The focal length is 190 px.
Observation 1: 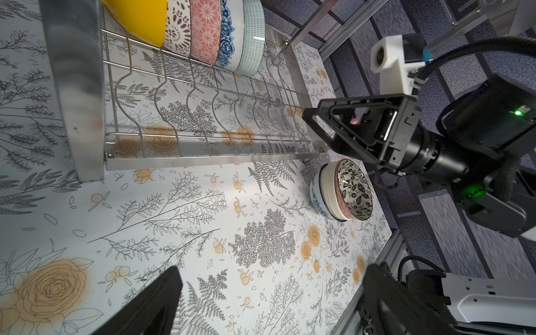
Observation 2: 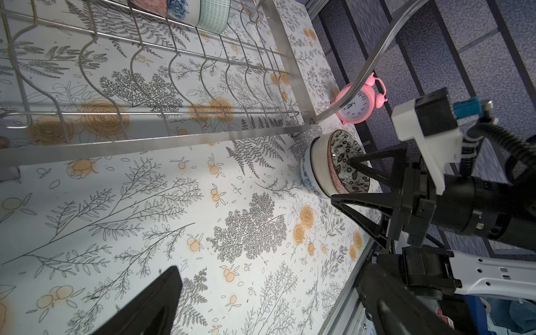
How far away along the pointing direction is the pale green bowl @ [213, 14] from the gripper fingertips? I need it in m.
0.231 m
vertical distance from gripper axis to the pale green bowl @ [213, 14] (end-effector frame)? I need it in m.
0.142 m up
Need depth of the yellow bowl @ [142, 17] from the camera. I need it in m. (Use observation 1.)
0.206 m
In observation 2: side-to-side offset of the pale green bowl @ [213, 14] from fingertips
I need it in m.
0.072 m to the left
